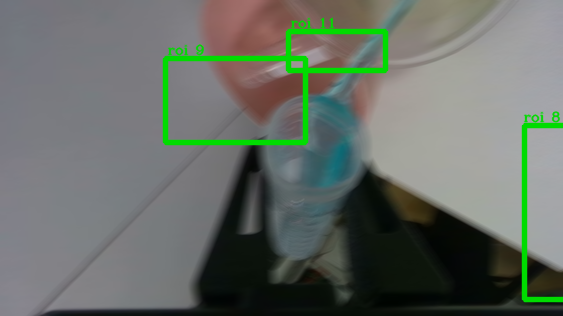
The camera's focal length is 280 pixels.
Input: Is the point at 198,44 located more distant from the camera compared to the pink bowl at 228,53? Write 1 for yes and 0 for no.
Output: 1
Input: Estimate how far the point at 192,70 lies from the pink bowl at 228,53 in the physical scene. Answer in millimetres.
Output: 84 millimetres.
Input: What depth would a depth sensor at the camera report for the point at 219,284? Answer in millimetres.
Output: 66 millimetres.
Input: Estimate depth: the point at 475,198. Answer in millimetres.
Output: 281 millimetres.
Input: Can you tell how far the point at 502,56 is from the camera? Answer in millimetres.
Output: 176 millimetres.
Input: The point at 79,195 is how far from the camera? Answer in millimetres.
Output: 275 millimetres.
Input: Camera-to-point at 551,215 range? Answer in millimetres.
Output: 240 millimetres.
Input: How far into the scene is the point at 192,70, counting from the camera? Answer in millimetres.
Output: 319 millimetres.
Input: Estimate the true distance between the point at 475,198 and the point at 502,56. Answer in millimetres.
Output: 159 millimetres.
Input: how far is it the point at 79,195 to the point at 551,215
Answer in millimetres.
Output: 429 millimetres.
